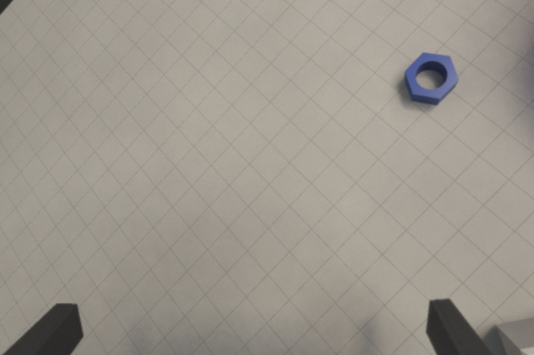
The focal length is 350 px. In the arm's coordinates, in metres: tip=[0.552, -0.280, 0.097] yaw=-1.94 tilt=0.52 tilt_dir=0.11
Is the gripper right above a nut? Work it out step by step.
Nut: pixel (436, 66)
Going straight down, the gripper lands at: (309, 274)
Error right in the picture ≈ 0.059 m
Error up in the picture ≈ 0.091 m
Picture right, in the arm's axes = (cos(yaw), sin(yaw)) = (cos(-1.94), sin(-1.94)) = (-0.361, -0.933)
Picture up, in the arm's axes = (-sin(yaw), cos(yaw)) = (0.933, -0.361)
Move = error right × picture right + error up × picture up = 0.059 × (-0.361, -0.933) + 0.091 × (0.933, -0.361) = (0.064, -0.088) m
New position = tip + move = (0.552, -0.280) + (0.064, -0.088) = (0.616, -0.368) m
Length of the move = √(0.064² + (-0.088)²) = 0.109 m
Lined up (within 0.02 m)? 0.109 ≥ 0.02, so no
